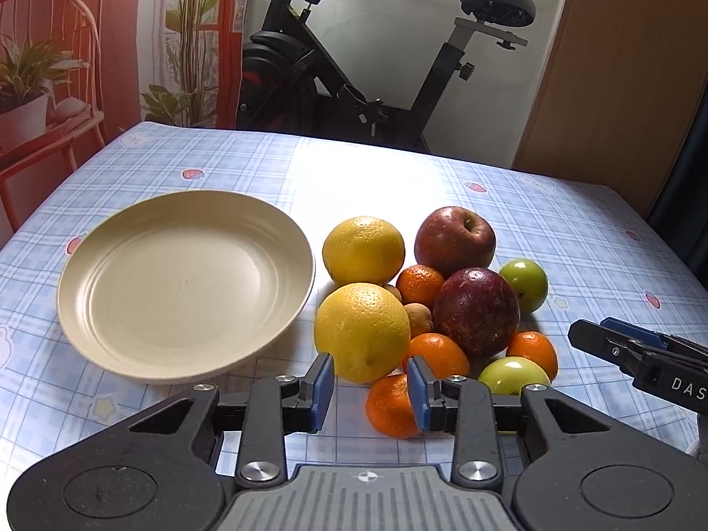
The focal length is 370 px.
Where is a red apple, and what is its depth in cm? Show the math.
Position in the image: (455, 242)
Opposite edges: (421, 224), (490, 262)
Apparent span = sqrt((490 - 421)^2 + (262 - 224)^2) = 79 px
Real span ≈ 6.2 cm
Depth = focal length * real span / apparent span = 370 * 6.2 / 79 = 29.0 cm
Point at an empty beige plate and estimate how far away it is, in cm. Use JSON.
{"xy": [183, 281], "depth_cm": 24.9}
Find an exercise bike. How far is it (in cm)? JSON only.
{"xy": [432, 90], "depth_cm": 92.7}
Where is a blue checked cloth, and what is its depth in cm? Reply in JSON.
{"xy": [598, 245], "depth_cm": 40.6}
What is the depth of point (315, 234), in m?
0.32
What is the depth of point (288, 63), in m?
1.01
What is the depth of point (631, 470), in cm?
4.9
